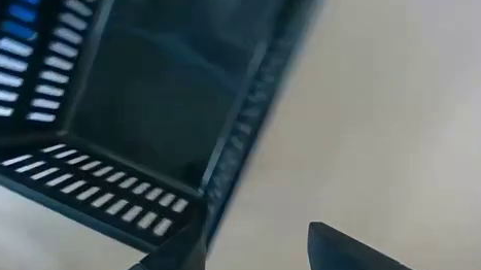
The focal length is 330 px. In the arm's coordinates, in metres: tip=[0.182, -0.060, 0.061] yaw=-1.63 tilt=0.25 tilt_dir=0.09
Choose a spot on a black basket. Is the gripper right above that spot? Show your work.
Black basket: at (106, 115)
Spot straight below the gripper: (251, 199)
Error right in the image ≈ -0.081 m
Error up in the image ≈ 0.045 m
Image right, in the arm's axes = (cos(yaw), sin(yaw)) = (cos(-1.63), sin(-1.63)) = (-0.059, -0.998)
Image up, in the arm's axes = (-sin(yaw), cos(yaw)) = (0.998, -0.059)
Move = error right * image right + error up * image up = -0.081 * (-0.059, -0.998) + 0.045 * (0.998, -0.059) = (0.050, 0.078) m
New position = tip + move = (0.182, -0.060) + (0.050, 0.078) = (0.232, 0.018) m
Length of the move = sqrt(0.050^2 + 0.078^2) = 0.093 m
Lined up (within 0.02 m)? 0.093 >= 0.02, so no
